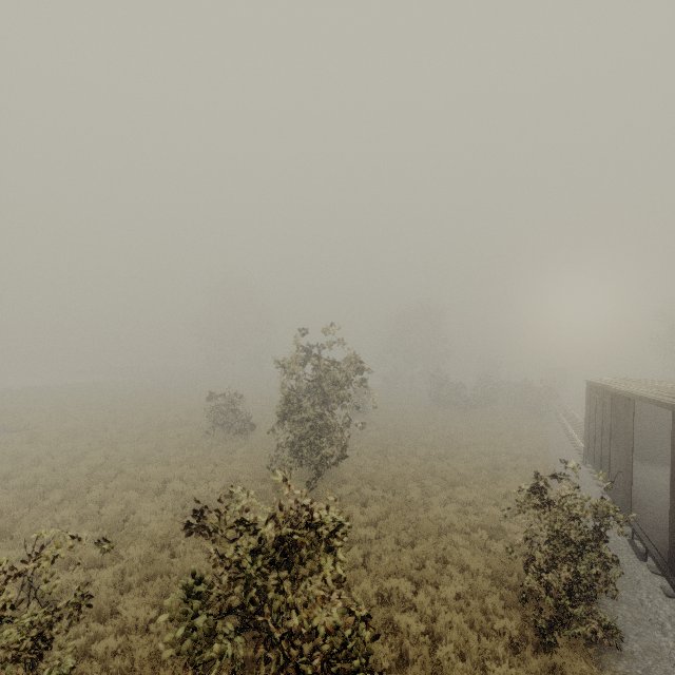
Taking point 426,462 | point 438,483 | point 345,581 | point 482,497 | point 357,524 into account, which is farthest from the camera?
point 426,462

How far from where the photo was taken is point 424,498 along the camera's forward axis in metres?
14.1

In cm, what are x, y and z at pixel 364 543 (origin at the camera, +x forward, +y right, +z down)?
(1001, 80, 611)

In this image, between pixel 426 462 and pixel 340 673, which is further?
pixel 426 462

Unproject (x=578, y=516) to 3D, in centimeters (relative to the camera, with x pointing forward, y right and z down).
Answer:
(721, 515, 382)

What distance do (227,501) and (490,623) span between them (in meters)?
8.80

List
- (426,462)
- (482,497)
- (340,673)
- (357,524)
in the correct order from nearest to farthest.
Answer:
(340,673) < (357,524) < (482,497) < (426,462)

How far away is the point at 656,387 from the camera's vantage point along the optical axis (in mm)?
10164

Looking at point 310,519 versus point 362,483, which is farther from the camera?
point 362,483

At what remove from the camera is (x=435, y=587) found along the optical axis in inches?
338

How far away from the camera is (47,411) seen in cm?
2422

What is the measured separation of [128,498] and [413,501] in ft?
35.1

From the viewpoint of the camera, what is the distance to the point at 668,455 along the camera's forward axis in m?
15.1

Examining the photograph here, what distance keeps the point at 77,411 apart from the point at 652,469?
32.9m

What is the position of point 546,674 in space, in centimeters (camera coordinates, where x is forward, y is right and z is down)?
(645, 400, 644)

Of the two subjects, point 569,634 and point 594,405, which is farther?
point 594,405

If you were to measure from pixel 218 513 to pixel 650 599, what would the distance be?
1037 cm

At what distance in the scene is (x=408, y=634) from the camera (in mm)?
7168

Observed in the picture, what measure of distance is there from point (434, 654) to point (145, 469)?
13133 millimetres

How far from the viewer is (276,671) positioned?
474 centimetres
